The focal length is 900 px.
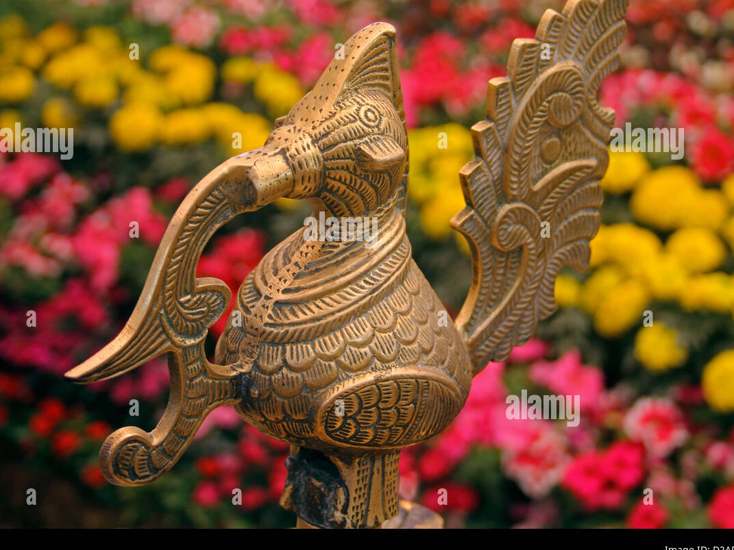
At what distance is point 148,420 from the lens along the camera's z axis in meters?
2.70

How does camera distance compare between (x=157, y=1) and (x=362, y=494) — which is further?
(x=157, y=1)

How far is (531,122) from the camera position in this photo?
5.28ft

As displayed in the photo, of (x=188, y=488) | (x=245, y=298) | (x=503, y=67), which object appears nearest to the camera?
(x=245, y=298)

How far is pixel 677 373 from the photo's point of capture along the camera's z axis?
8.06 feet

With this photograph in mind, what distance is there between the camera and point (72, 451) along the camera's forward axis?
2.68m

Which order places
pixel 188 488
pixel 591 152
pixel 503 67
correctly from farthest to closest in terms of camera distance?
pixel 503 67 → pixel 188 488 → pixel 591 152

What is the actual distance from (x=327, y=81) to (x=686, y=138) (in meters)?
1.74

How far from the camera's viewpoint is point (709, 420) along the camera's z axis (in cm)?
241

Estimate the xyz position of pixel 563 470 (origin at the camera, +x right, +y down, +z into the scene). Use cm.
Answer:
(49, 49, 229)

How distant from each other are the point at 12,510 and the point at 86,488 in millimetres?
219

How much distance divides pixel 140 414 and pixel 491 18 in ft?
7.11

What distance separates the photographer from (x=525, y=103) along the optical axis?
5.19 ft

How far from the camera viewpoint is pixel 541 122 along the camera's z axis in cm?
162

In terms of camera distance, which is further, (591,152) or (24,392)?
(24,392)

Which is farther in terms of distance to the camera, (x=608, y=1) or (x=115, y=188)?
(x=115, y=188)

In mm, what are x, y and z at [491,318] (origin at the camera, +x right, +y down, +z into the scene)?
(230, 81, 1680)

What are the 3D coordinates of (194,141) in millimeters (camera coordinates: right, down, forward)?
(-558, -431, 2889)

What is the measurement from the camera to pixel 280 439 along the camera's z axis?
151cm

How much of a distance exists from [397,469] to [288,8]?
2.51m

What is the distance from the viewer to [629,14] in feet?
11.9

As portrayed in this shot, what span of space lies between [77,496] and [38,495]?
0.11 meters

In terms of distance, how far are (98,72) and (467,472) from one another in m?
1.79
